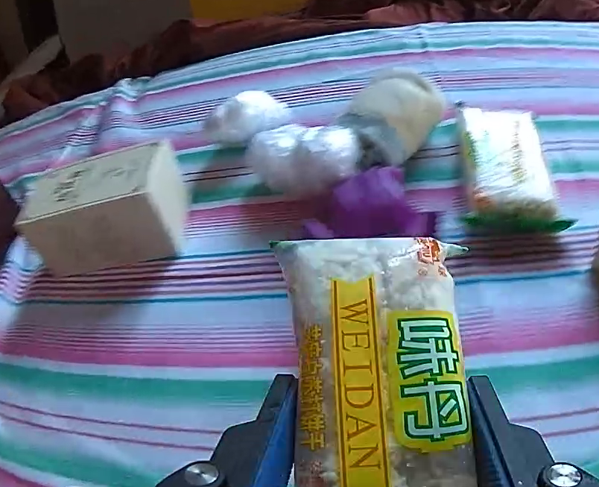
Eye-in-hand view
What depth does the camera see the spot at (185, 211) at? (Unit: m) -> 0.280 m
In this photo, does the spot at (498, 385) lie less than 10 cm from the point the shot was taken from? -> no
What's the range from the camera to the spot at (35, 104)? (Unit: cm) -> 58.2 cm
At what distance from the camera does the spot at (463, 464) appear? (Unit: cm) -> 8.7 cm
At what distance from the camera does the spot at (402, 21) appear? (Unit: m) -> 0.460 m
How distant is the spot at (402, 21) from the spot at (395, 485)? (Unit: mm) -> 488 mm
